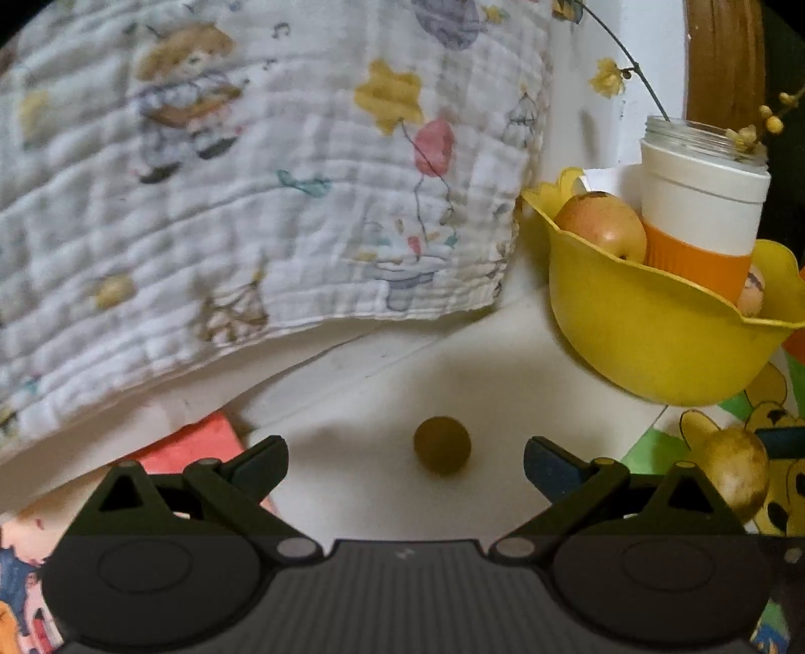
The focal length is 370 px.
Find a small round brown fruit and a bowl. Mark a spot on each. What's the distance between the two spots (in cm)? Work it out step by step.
Small round brown fruit: at (443, 445), depth: about 17.6 cm
Bowl: at (652, 330), depth: about 15.4 cm
Difference in the image plane: about 11.8 cm
Depth difference = 17.6 - 15.4 = 2.2 cm
Distance = sqrt(difference in the image plane^2 + depth difference^2) = sqrt(11.8^2 + 2.2^2) = 12.0 cm
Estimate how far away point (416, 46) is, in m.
0.112
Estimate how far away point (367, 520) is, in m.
0.160
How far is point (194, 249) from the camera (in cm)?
11.6
